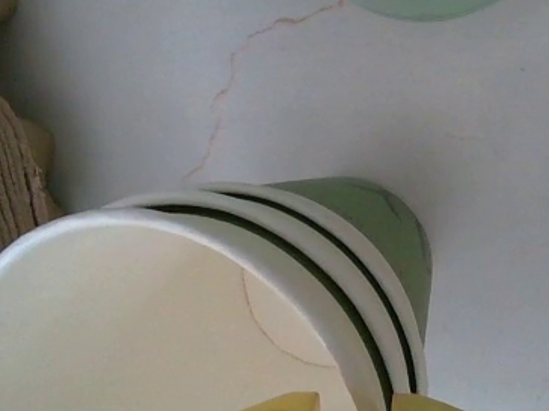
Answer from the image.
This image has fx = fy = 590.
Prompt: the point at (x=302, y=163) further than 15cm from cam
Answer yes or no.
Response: Yes

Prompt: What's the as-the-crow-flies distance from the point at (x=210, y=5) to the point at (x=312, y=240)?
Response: 16.8cm

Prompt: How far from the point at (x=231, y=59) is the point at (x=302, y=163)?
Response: 5.1cm

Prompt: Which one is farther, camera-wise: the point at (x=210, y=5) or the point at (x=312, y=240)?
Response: The point at (x=210, y=5)

